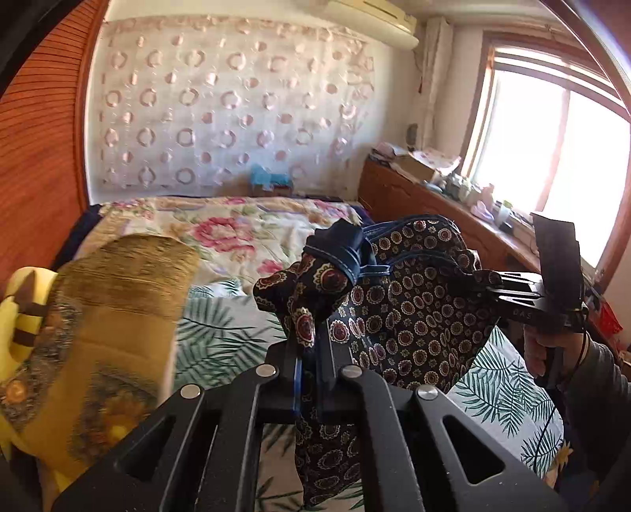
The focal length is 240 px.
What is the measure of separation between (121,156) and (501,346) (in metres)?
2.20

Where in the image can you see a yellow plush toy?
(20, 315)

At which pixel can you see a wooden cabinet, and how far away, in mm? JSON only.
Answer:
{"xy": [414, 197], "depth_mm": 1575}

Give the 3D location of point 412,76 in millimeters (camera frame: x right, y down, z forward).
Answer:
(945, -1725, 1586)

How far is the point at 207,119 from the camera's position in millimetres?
1400

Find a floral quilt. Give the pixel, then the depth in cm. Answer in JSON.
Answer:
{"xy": [237, 225], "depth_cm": 98.9}

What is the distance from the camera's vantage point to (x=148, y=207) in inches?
36.10

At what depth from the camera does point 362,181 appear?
2.08m

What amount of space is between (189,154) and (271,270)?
4.369ft

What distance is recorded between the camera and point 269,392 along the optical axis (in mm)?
71

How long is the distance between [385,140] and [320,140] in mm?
634

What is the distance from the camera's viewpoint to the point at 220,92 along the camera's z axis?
1.31 meters

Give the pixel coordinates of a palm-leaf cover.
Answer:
[505, 394]

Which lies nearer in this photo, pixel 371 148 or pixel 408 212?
pixel 408 212

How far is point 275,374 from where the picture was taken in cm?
7.6

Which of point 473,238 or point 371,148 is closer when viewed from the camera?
point 473,238

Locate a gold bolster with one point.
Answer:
(107, 323)

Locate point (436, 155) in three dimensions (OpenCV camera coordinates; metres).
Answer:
(1.016, -0.877, 1.615)

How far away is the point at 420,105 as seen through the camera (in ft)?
5.24

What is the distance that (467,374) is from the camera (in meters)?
0.27

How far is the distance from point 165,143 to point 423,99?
81.11 inches

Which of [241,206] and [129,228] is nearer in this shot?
[129,228]
